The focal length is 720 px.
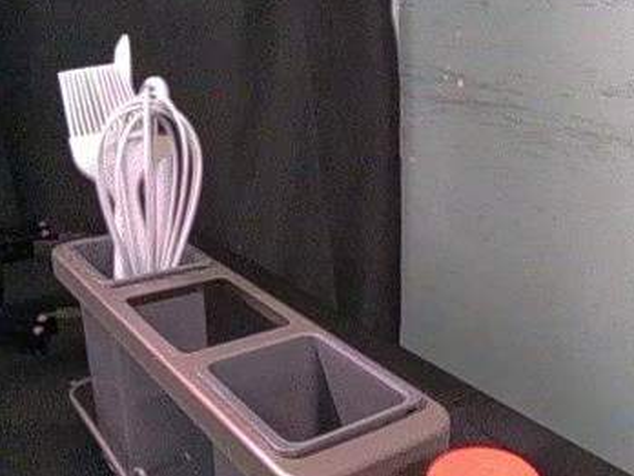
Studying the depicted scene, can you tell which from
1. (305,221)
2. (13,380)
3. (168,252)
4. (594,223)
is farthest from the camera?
(305,221)

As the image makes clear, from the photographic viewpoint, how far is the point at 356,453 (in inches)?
7.99

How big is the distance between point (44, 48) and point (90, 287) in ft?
2.064

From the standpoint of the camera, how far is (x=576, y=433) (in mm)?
838

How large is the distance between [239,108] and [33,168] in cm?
26.0

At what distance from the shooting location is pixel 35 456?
0.473m

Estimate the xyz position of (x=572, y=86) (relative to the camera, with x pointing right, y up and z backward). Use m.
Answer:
(0.278, 0.165, -0.753)

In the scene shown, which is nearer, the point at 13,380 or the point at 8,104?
the point at 13,380

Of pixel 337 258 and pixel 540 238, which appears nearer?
pixel 540 238

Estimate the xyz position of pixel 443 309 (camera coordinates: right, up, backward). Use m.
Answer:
(0.180, -0.100, -1.000)

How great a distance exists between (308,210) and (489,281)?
283 mm

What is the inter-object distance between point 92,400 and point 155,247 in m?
0.106

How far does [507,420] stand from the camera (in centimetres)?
49.2

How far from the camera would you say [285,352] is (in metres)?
0.268

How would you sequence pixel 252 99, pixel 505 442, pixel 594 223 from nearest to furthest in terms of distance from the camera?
pixel 505 442
pixel 594 223
pixel 252 99

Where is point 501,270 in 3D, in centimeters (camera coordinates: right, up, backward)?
(23.6, -4.2, -89.3)

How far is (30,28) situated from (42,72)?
4.9 cm

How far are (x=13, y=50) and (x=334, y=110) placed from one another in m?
0.389

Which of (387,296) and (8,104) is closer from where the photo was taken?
(8,104)

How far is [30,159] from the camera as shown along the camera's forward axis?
2.929 ft

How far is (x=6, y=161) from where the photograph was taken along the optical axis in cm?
87.9

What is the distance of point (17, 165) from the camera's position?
0.887 meters

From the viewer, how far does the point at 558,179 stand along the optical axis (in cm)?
79.2
